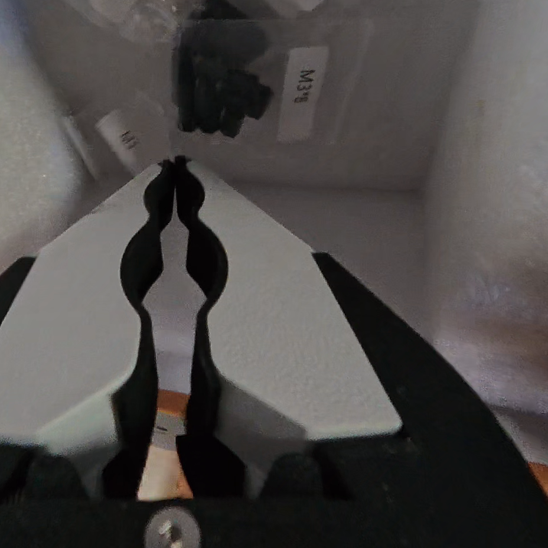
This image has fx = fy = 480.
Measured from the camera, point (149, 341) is 7.7 cm away.
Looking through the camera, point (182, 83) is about 12.1 cm away.
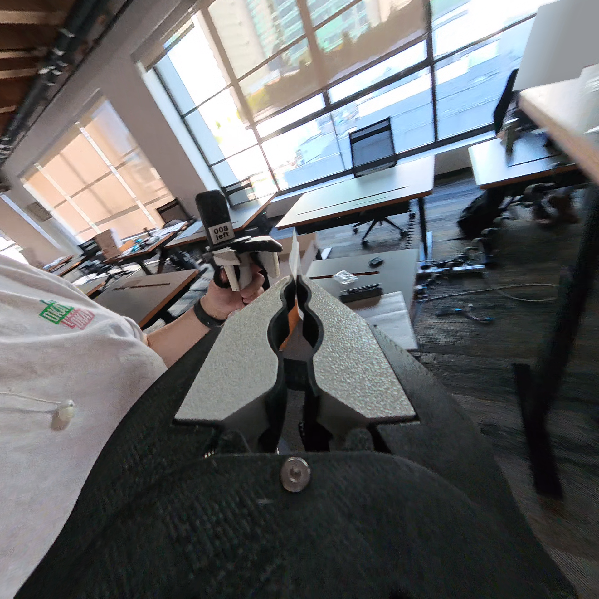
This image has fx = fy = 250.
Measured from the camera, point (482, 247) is 197.5 cm away.
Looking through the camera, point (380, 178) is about 212.8 cm away.
